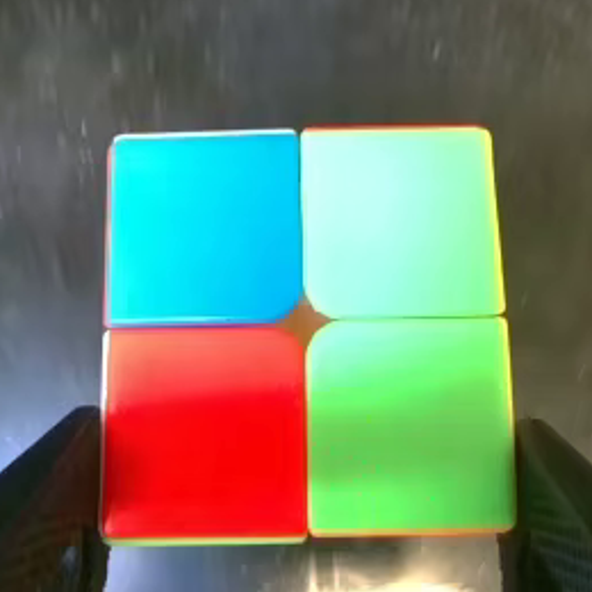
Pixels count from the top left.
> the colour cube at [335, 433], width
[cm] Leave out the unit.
4.7
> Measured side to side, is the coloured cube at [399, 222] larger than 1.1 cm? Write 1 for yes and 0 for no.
1
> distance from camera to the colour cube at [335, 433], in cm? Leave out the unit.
8.5
